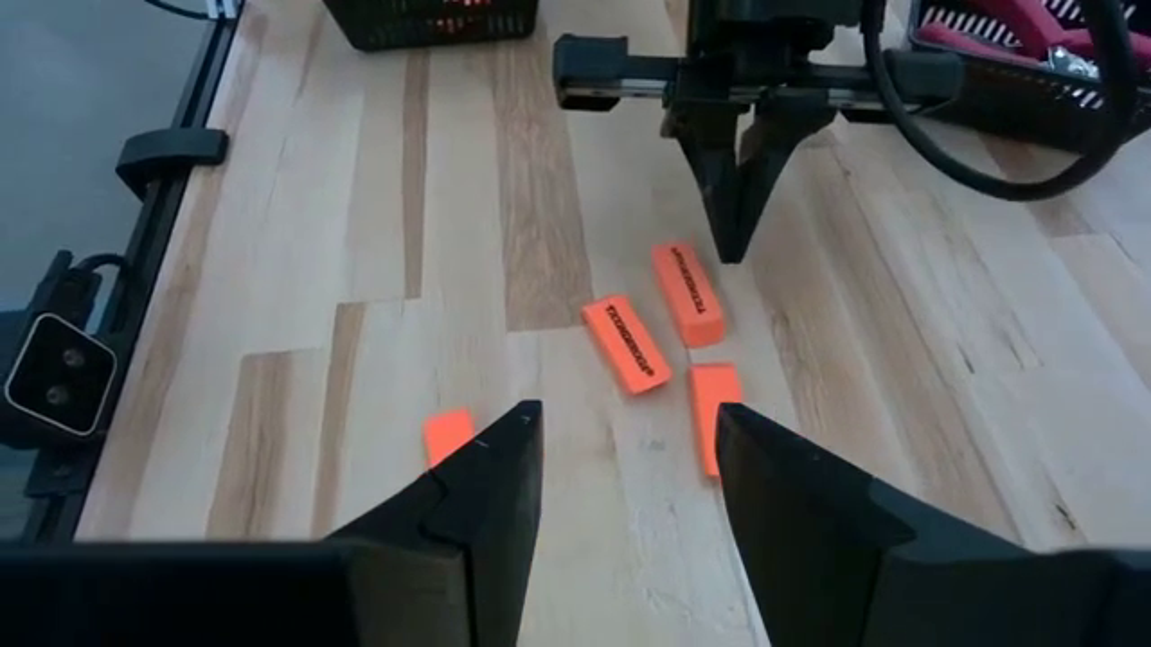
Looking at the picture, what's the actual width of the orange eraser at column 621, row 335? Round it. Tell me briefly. Best guess: 2 centimeters.
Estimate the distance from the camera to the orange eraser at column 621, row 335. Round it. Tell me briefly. Around 28 centimeters.
